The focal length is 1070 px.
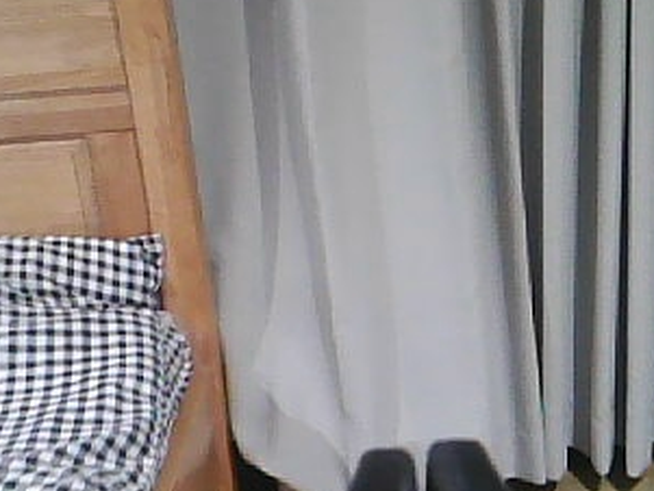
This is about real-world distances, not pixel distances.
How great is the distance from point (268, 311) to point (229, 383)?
0.384 ft

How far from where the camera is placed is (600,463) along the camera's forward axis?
5.880 ft

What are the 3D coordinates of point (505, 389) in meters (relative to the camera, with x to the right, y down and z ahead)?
(0.286, 0.232, 1.710)

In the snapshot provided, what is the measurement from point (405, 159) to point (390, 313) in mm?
226

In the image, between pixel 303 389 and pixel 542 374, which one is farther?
pixel 542 374

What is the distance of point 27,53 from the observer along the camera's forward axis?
4.607 feet

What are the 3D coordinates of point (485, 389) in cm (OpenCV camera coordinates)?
(23.7, 21.6, 159.2)

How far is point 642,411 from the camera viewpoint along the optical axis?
1750 mm

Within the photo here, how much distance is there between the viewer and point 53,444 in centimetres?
106.7

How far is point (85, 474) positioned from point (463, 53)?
819 mm

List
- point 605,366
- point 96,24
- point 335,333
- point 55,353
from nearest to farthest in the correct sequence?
1. point 55,353
2. point 96,24
3. point 335,333
4. point 605,366

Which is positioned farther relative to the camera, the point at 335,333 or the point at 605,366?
the point at 605,366

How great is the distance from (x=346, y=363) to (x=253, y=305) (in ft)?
0.529

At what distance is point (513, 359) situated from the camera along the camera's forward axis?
5.649ft

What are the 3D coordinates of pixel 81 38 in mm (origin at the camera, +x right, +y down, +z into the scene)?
(-307, -262, 1396)

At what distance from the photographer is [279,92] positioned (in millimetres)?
1523

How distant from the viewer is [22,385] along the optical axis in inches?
47.84

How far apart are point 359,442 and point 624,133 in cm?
61.9

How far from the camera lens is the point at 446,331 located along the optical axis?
157.5cm

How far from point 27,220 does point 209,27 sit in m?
0.361

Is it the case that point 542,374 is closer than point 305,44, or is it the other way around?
point 305,44

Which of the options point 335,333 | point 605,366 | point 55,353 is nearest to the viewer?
point 55,353

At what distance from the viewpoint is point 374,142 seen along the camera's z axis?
153.3 centimetres
